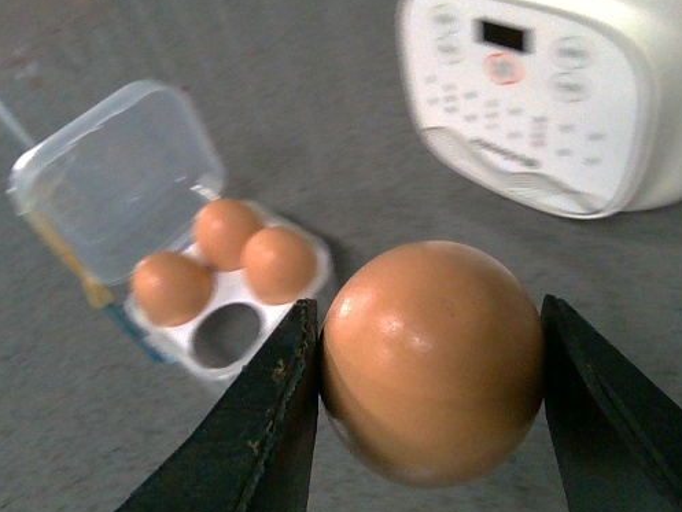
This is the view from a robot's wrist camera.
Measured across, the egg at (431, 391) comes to 3.6 centimetres.
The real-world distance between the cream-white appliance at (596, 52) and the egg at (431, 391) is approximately 19.7 centimetres.
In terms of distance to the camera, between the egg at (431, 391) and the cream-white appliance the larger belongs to the cream-white appliance.
